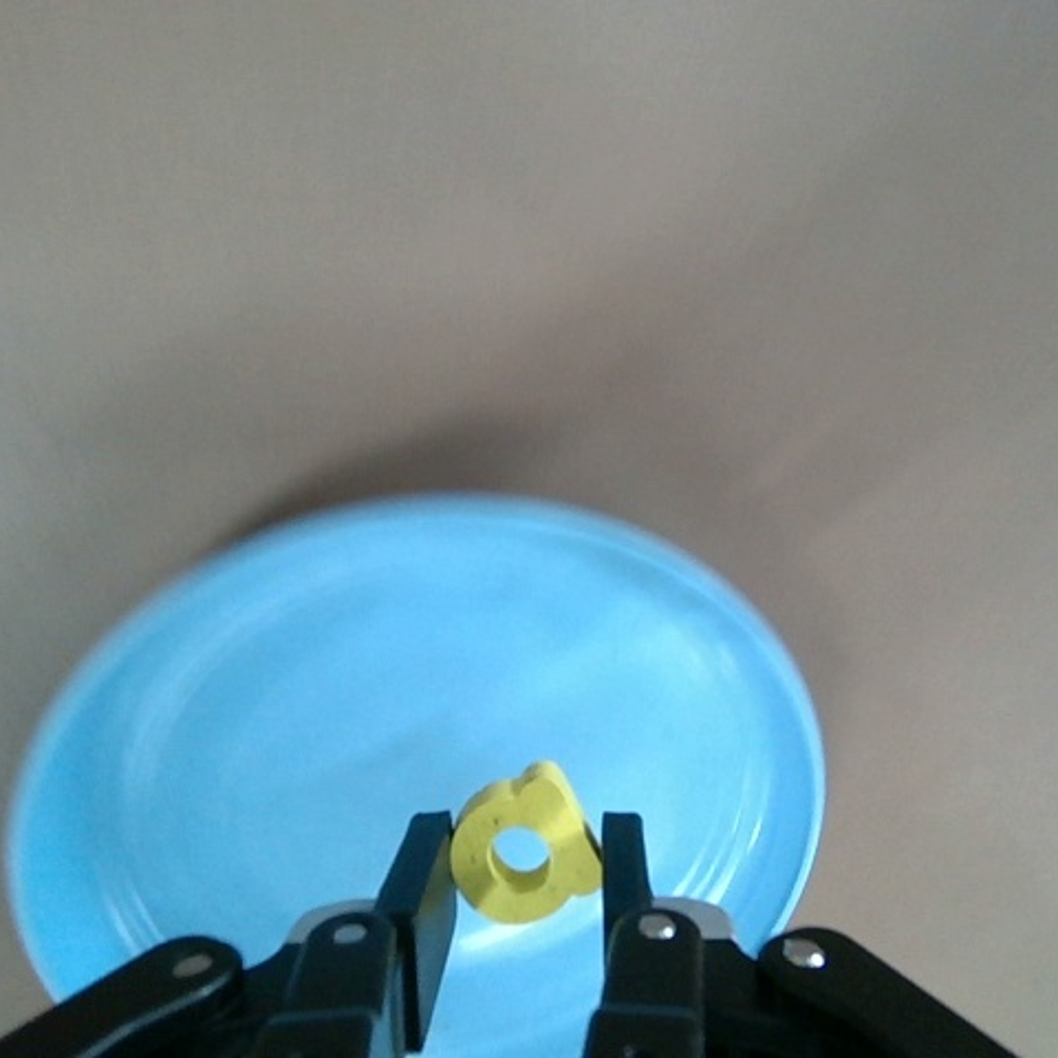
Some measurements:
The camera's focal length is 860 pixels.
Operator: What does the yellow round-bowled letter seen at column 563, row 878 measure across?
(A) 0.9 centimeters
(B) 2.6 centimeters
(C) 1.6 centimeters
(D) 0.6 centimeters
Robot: B
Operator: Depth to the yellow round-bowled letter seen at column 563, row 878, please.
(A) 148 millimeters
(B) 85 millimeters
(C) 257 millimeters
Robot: A
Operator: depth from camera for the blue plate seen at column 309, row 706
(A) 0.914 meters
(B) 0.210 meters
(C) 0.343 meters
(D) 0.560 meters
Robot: B
